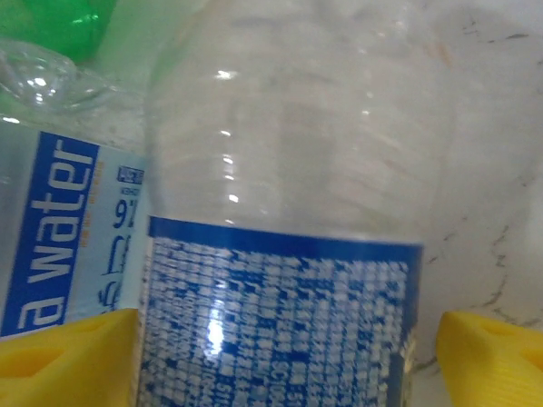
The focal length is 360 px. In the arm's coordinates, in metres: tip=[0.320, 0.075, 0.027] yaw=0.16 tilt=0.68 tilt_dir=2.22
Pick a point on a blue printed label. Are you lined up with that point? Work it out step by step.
Blue printed label: at (282, 326)
Going straight down, the gripper lands at: (292, 329)
Offset right in the image ≈ 0.011 m, ignoring height (the point only appears left of the landing spot because of the viewpoint)
Offset up in the image ≈ 0.007 m
Image right, in the arm's axes = (cos(yaw), sin(yaw)) = (cos(0.16), sin(0.16)) = (0.987, 0.159)
Image up, in the arm's axes = (-sin(yaw), cos(yaw)) = (-0.159, 0.987)
Move = offset right * image right + offset up * image up = 0.011 * (0.987, 0.159) + 0.007 * (-0.159, 0.987) = (0.010, 0.009) m
Target = tip + move = (0.320, 0.075) + (0.010, 0.009) = (0.330, 0.084) m
Length of the move = sqrt(0.010^2 + 0.009^2) = 0.013 m
Lined up (within 0.02 m)? 0.013 < 0.02, so yes
